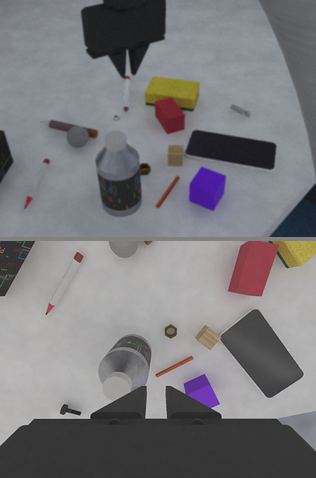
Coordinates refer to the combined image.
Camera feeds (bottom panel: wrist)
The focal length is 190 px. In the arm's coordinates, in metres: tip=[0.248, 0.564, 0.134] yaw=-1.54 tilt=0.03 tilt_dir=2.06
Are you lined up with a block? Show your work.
Block: pixel (207, 337)
Going straight down, the gripper lands at: (159, 331)
Offset right in the picture ≈ 0.075 m
Offset up in the picture ≈ -0.002 m
Picture right, in the arm's axes = (cos(yaw), sin(yaw)) = (cos(-1.54), sin(-1.54)) = (0.031, -1.000)
Picture up, in the arm's axes = (-sin(yaw), cos(yaw)) = (1.000, 0.031)
Move = offset right · picture right + offset up · picture up = 0.075 · (0.031, -1.000) + (-0.002) · (1.000, 0.031) = (0.000, -0.075) m
New position = tip + move = (0.248, 0.564) + (0.000, -0.075) = (0.248, 0.489) m
Distance to move = √(0.000² + (-0.075)²) = 0.075 m
Lined up (within 0.02 m)? 0.075 ≥ 0.02, so no
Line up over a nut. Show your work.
Nut: pixel (170, 335)
Going straight down, the gripper lands at: (159, 331)
Offset right in the picture ≈ 0.020 m
Offset up in the picture ≈ -0.005 m
Picture right, in the arm's axes = (cos(yaw), sin(yaw)) = (cos(-1.54), sin(-1.54)) = (0.031, -1.000)
Picture up, in the arm's axes = (-sin(yaw), cos(yaw)) = (1.000, 0.031)
Move = offset right · picture right + offset up · picture up = 0.020 · (0.031, -1.000) + (-0.005) · (1.000, 0.031) = (-0.004, -0.020) m
New position = tip + move = (0.248, 0.564) + (-0.004, -0.020) = (0.244, 0.544) m
Distance to move = √((-0.004)² + (-0.020)²) = 0.02040 m
Lined up before the move (within 0.02 m)? 0.02040 ≥ 0.02, so no
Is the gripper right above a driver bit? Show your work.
Driver bit: pixel (174, 366)
Going straight down, the gripper lands at: (159, 331)
Offset right in the picture ≈ 0.027 m
Offset up in the picture ≈ -0.059 m
Picture right, in the arm's axes = (cos(yaw), sin(yaw)) = (cos(-1.54), sin(-1.54)) = (0.031, -1.000)
Picture up, in the arm's axes = (-sin(yaw), cos(yaw)) = (1.000, 0.031)
Move = offset right · picture right + offset up · picture up = 0.027 · (0.031, -1.000) + (-0.059) · (1.000, 0.031) = (-0.058, -0.029) m
New position = tip + move = (0.248, 0.564) + (-0.058, -0.029) = (0.190, 0.535) m
Distance to move = √((-0.058)² + (-0.029)²) = 0.065 m
Lined up (within 0.02 m)? 0.065 ≥ 0.02, so no
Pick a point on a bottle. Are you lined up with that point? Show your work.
Bottle: pixel (125, 366)
Going straight down, the gripper lands at: (159, 331)
Offset right in the picture ≈ -0.038 m
Offset up in the picture ≈ -0.019 m
Picture right, in the arm's axes = (cos(yaw), sin(yaw)) = (cos(-1.54), sin(-1.54)) = (0.031, -1.000)
Picture up, in the arm's axes = (-sin(yaw), cos(yaw)) = (1.000, 0.031)
Move = offset right · picture right + offset up · picture up = -0.038 · (0.031, -1.000) + (-0.019) · (1.000, 0.031) = (-0.020, 0.037) m
New position = tip + move = (0.248, 0.564) + (-0.020, 0.037) = (0.228, 0.601) m
Distance to move = √((-0.020)² + 0.037²) = 0.042 m
Lined up (within 0.02 m)? 0.042 ≥ 0.02, so no
